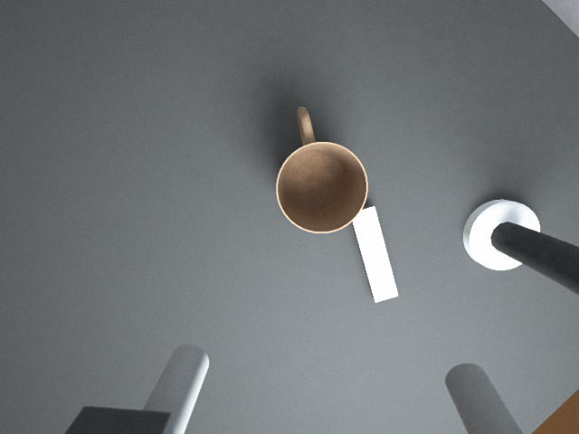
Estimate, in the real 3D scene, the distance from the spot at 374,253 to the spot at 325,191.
~4.0 in
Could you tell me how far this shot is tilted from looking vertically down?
~11°
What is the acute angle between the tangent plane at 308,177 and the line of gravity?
~90°
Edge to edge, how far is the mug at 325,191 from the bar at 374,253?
~0.8 in
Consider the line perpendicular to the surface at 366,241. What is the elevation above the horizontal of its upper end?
~90°
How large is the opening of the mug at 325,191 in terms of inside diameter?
~3.5 in
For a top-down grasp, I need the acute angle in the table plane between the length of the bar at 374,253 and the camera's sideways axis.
~73°
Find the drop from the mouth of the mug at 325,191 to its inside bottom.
~3.6 in
